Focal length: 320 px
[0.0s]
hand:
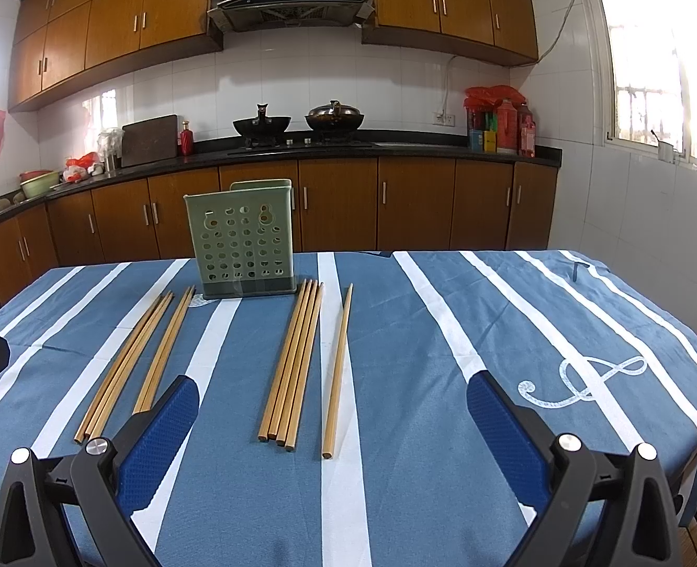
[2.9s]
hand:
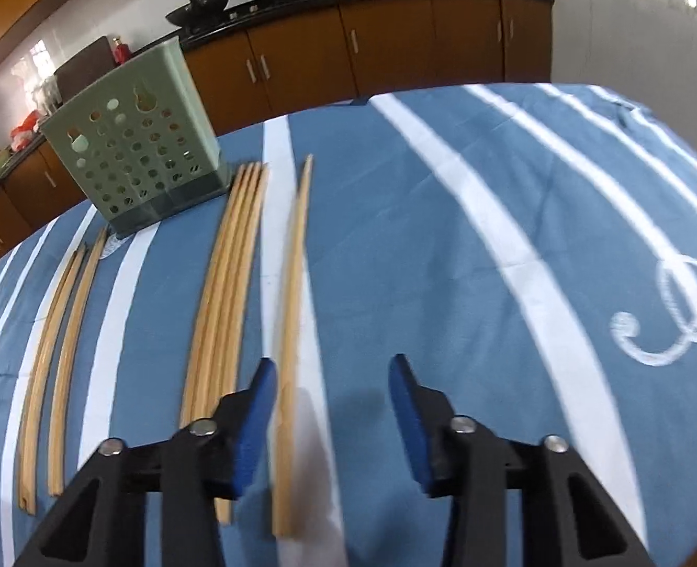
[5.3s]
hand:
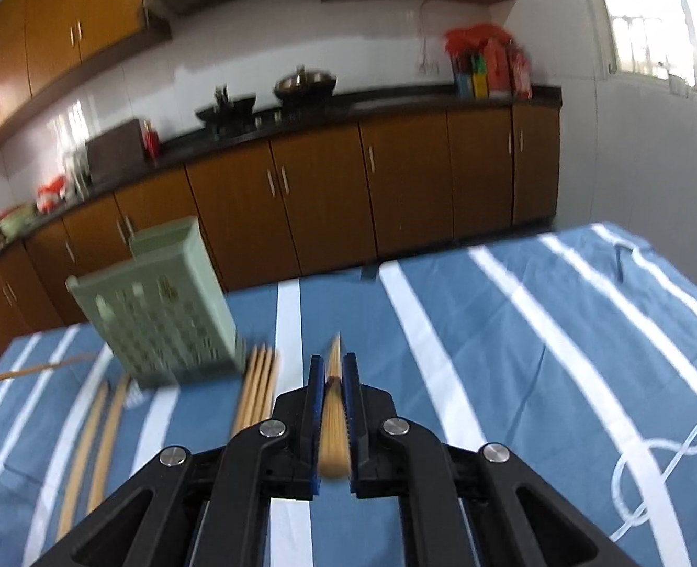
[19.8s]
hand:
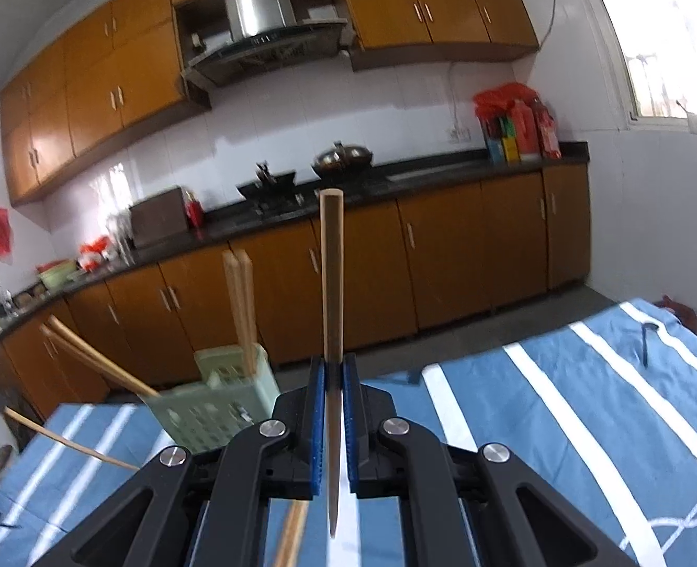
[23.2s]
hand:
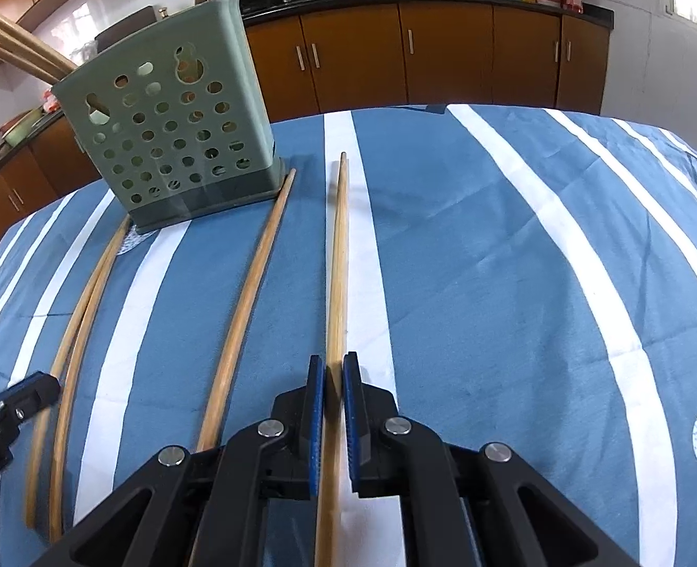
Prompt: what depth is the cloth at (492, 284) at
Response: 5.8in from the camera.

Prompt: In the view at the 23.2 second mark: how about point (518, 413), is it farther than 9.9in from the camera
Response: no

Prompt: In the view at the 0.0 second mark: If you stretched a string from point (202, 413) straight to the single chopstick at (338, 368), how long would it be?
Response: Around 5.0in.

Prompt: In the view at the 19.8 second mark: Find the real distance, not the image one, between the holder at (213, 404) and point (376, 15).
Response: Just about 69.4in.

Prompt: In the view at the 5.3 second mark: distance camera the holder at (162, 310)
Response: Maybe 9.4in.

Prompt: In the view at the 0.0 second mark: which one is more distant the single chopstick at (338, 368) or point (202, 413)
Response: The farther one is the single chopstick at (338, 368).

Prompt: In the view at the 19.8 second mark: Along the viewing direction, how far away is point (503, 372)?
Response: About 15.4in from the camera.

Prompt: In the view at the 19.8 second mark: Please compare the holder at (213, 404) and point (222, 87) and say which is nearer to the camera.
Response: the holder at (213, 404)

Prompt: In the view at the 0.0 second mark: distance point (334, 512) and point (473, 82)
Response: Close to 96.2in.

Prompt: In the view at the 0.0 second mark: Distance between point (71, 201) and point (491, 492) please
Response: It comes to 79.0in.

